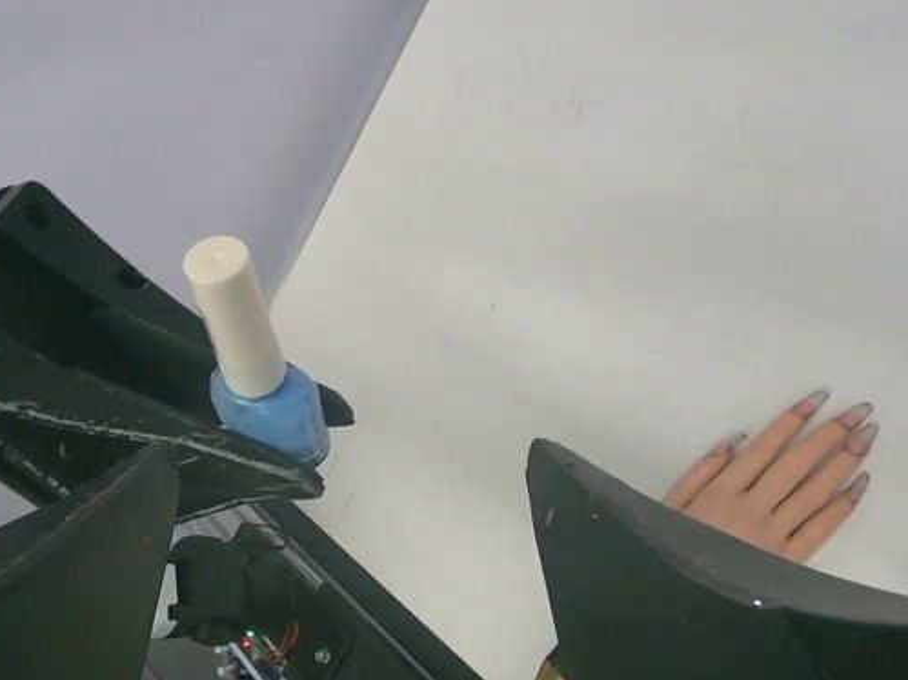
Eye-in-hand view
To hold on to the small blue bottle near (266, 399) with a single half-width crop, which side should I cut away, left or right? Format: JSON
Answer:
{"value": "right"}
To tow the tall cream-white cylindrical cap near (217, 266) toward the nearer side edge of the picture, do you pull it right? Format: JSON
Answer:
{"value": "no"}
